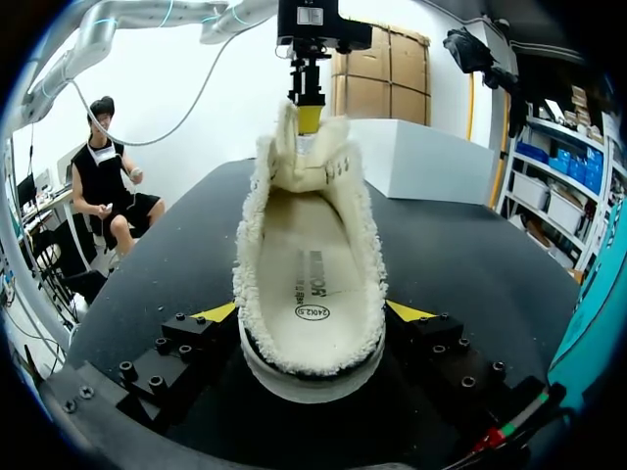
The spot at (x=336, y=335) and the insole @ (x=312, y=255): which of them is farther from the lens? insole @ (x=312, y=255)
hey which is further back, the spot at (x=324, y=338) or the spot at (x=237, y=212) spot at (x=237, y=212)
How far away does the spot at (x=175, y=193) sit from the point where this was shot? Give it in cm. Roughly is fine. 145
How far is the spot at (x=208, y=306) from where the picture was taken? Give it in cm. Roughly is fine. 13
